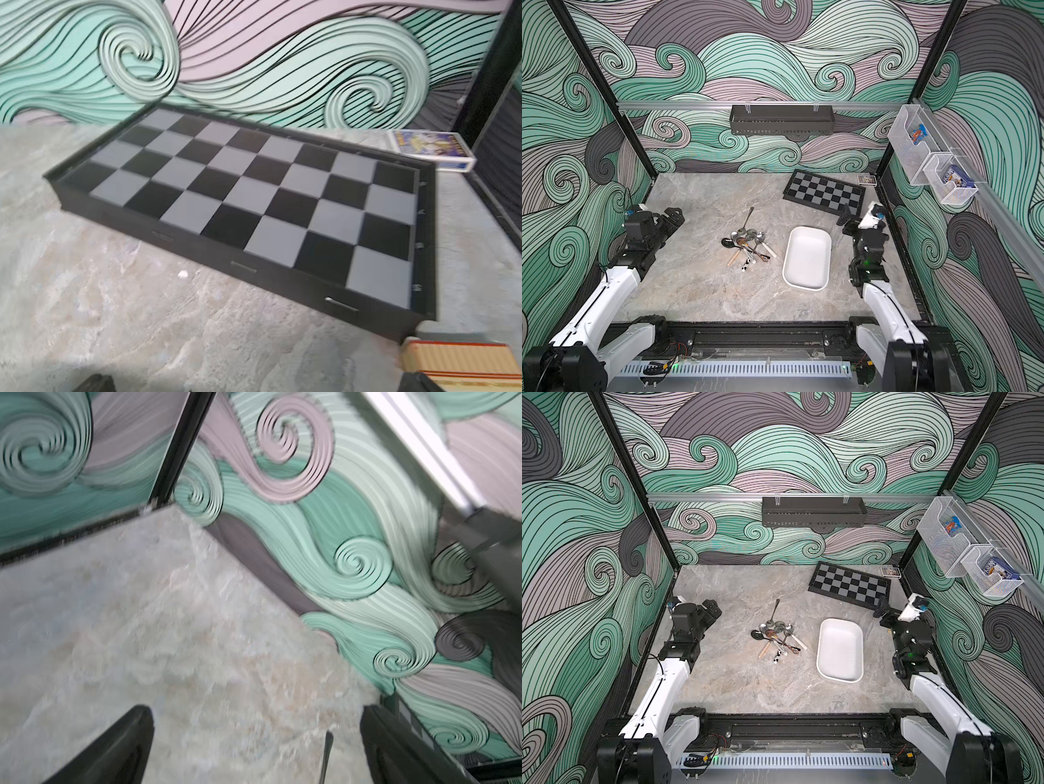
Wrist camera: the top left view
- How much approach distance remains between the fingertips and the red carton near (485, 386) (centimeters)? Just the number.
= 5.8
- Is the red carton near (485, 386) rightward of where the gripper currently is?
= yep
